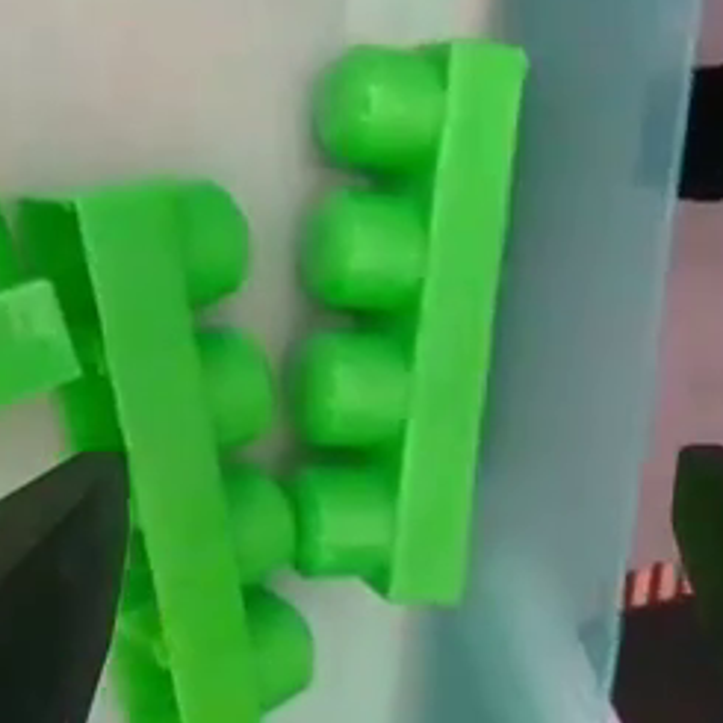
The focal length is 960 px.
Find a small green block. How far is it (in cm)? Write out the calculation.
Location: (417, 104)
Edges: (364, 577), (427, 47)
Span in the image = sqrt((427 - 364)^2 + (577 - 47)^2) = 534 px
Actual span: about 11.8 cm
Distance from the camera = focal length * actual span / span in the image = 960 * 11.8 / 534 = 21.2 cm
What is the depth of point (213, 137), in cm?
21.1
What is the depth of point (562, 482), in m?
0.215
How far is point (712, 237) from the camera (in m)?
1.524
